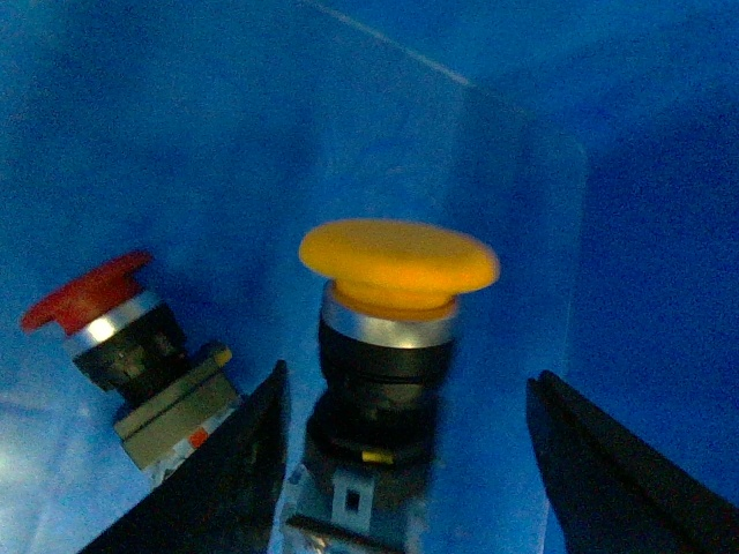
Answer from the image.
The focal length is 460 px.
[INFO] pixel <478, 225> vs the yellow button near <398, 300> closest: The yellow button near <398, 300>
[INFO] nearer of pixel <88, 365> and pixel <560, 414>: Pixel <560, 414>
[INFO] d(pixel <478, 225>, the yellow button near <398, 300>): 16.0 cm
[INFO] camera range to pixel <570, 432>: 8.3 cm
